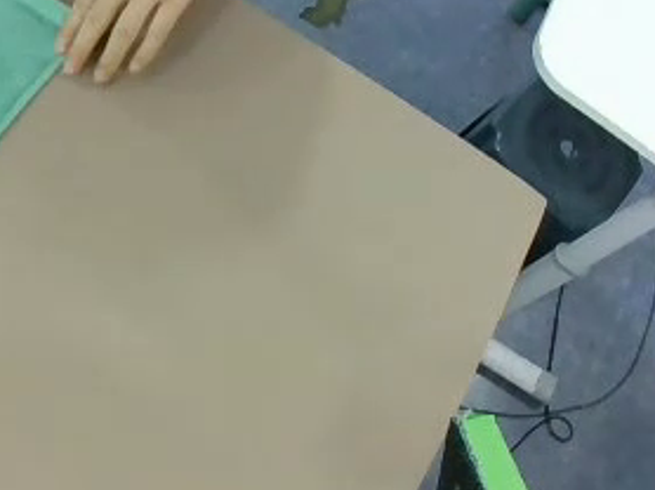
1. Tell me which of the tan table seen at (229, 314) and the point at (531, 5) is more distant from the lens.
The point at (531, 5)
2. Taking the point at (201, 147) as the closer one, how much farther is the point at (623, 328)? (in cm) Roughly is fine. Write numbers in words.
One hundred sixteen centimetres
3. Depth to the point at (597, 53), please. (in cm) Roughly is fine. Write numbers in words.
Ninety-two centimetres
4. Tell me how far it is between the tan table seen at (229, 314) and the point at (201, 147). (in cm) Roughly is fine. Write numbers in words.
Fifteen centimetres
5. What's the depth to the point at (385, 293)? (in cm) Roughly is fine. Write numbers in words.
Seventy-three centimetres
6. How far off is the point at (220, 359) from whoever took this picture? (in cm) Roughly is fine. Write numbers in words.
Sixty-seven centimetres
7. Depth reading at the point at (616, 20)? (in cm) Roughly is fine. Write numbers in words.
Ninety-five centimetres
